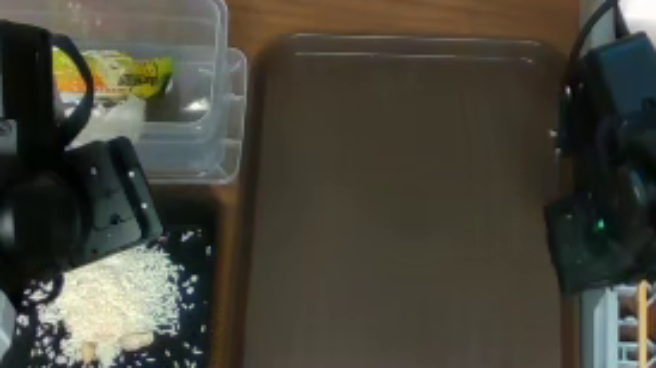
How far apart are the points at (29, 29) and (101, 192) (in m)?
0.126
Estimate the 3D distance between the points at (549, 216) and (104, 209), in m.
0.305
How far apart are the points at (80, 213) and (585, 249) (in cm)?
34.4
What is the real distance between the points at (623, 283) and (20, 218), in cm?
43.5
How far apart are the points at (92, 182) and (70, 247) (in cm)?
4.8
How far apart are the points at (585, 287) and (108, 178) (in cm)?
33.2
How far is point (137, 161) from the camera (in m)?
0.680
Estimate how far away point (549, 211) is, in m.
0.767
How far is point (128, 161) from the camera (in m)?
0.680
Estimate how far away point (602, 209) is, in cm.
72.3
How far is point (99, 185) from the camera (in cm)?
65.5
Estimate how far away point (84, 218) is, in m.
0.638
